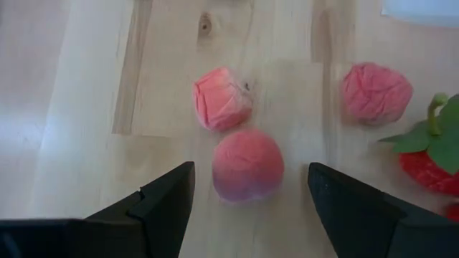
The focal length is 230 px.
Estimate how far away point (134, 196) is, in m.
0.070
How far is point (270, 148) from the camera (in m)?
0.101
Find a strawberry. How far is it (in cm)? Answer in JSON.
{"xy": [430, 158], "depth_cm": 9.0}
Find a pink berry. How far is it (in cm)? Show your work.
Position in the image: (247, 161)
Edge pixels: (212, 170), (282, 158)
Size in pixels = √((282 − 212)² + (170 − 158)²) = 71 px
Actual size ≈ 3.1 cm
Depth = focal length × actual size / size in pixels = 230 × 3.1 / 71 = 10.0 cm
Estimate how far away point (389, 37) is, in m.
0.123
